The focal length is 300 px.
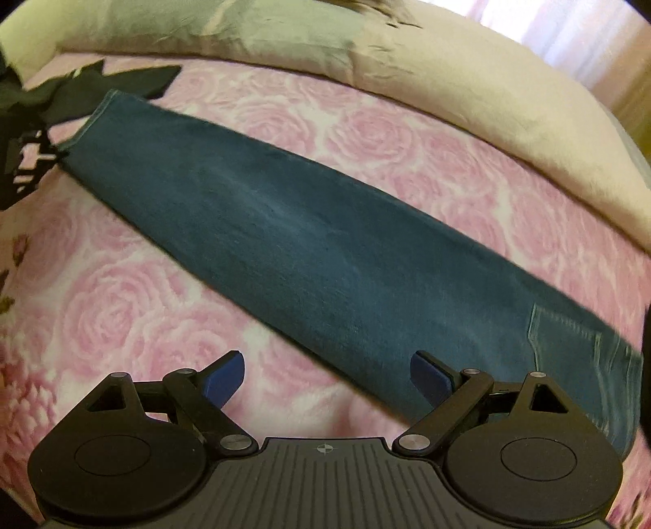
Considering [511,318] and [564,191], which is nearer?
[511,318]

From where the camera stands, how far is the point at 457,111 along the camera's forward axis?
1.341 feet

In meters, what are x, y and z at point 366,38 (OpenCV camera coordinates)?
(0.078, -0.401, 0.381)

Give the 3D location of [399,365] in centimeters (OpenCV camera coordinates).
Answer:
(6.6, 7.1, 23.5)

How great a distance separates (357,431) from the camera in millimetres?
226

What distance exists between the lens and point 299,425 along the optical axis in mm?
221

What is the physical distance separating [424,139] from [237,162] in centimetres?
26.2

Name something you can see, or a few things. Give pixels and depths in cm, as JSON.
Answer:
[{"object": "cream duvet", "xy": [488, 94], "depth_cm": 36.8}, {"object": "bed", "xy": [121, 309], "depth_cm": 23.3}]

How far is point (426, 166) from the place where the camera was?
1.198 feet

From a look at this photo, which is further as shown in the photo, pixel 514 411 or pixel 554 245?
pixel 554 245

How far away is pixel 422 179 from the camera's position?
0.356 metres

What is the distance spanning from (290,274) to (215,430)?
0.208 meters

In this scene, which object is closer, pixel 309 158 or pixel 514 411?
pixel 514 411

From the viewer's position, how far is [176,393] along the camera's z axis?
0.076 meters

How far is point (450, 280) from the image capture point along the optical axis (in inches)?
11.20

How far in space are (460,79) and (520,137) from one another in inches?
5.33

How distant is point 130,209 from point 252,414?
241 mm

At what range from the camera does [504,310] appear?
278mm
